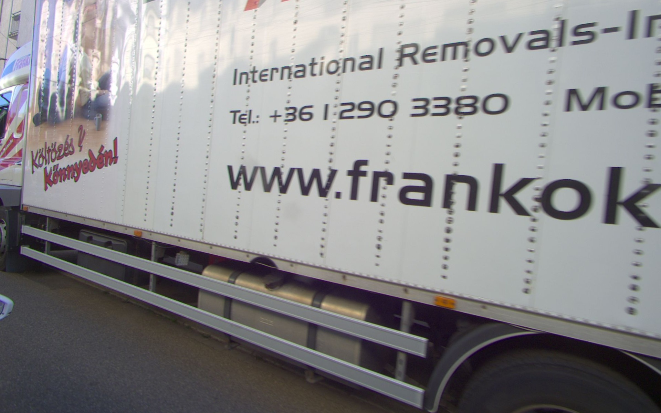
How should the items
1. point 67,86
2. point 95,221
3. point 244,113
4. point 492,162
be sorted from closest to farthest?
point 492,162
point 244,113
point 95,221
point 67,86

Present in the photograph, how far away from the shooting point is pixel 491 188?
1.79m

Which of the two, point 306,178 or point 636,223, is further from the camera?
point 306,178

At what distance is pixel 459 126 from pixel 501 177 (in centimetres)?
35

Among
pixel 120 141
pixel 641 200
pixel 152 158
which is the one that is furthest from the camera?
pixel 120 141

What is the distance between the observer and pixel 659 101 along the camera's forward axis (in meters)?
1.47

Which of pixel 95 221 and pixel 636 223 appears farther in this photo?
pixel 95 221

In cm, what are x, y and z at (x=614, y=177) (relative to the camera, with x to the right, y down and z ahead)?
(129, -17, 155)

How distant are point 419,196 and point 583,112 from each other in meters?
0.86

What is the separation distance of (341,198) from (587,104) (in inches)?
53.7

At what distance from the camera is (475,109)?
183 centimetres

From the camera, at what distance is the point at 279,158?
8.17 feet

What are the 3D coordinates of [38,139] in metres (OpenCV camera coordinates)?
(-3.78, -0.95, 4.38)

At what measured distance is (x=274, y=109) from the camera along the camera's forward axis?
8.18 feet

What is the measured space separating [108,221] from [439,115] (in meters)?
3.41

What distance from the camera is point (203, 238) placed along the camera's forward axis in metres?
2.83

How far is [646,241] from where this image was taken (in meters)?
1.50

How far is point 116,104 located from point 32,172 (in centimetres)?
203

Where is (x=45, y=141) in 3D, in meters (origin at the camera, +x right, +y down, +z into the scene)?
(-3.60, -0.90, 4.28)

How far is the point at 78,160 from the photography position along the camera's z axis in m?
3.88

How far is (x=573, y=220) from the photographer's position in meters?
1.58

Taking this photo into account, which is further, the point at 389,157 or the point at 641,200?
the point at 389,157

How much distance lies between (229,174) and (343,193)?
41.3 inches
